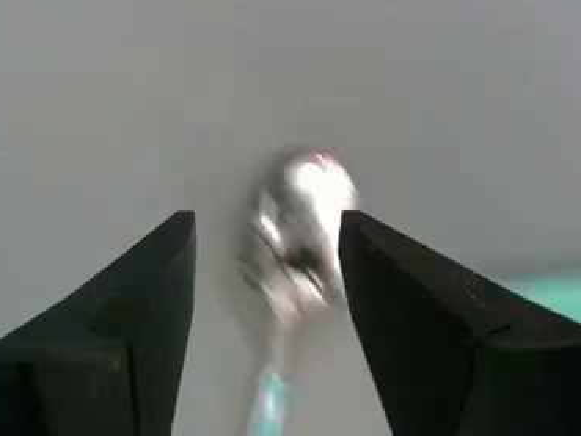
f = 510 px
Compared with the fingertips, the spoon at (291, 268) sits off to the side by 1.1 cm to the right.
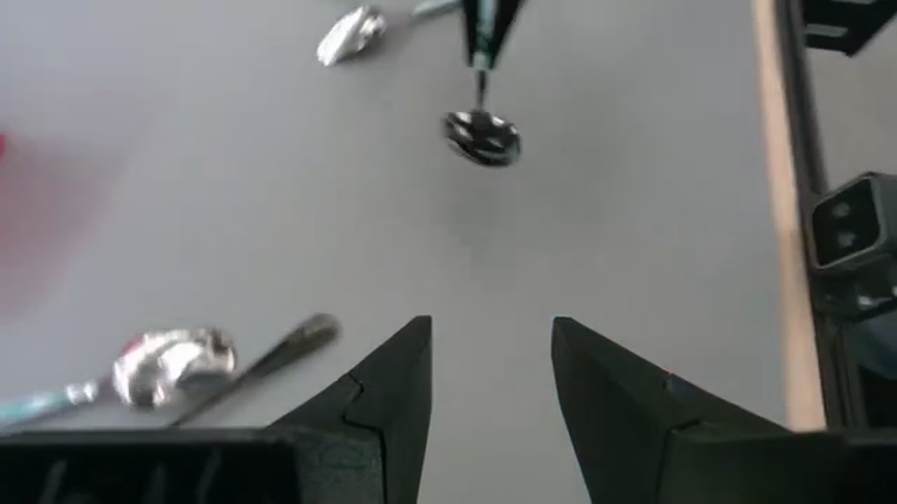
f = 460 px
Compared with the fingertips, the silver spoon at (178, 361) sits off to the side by 16.1 cm to the left.
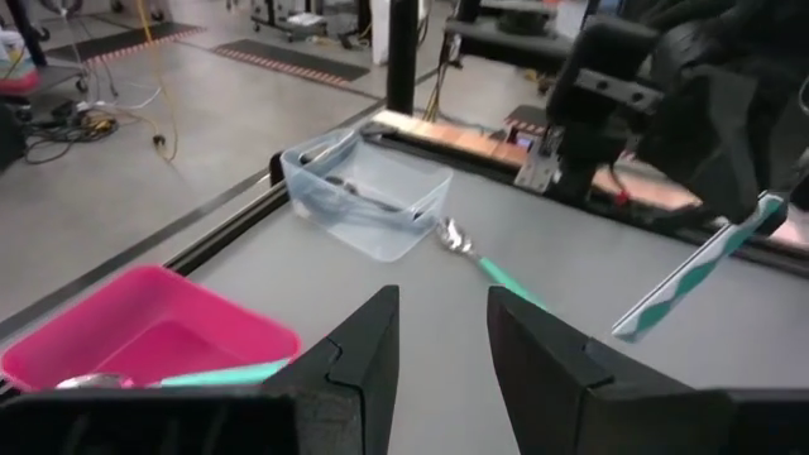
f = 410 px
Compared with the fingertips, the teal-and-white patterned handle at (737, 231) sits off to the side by 13.2 cm to the right.
